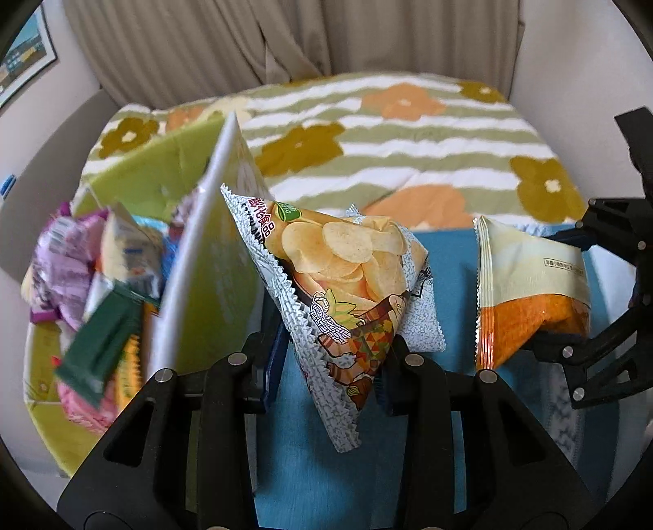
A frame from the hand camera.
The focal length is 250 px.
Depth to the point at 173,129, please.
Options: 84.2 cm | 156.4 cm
84.2 cm
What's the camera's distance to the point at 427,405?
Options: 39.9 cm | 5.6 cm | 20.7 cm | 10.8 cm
5.6 cm
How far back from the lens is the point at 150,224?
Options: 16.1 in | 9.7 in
9.7 in
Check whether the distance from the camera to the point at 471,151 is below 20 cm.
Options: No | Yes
No
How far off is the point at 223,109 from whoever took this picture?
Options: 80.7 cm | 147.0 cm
80.7 cm
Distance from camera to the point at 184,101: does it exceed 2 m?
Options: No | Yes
No
